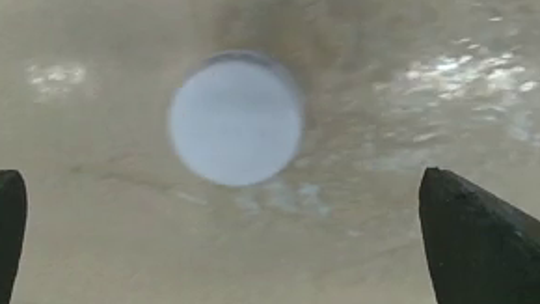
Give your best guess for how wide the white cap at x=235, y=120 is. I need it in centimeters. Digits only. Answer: 3.9
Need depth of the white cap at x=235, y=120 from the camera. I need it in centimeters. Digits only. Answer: 21.4
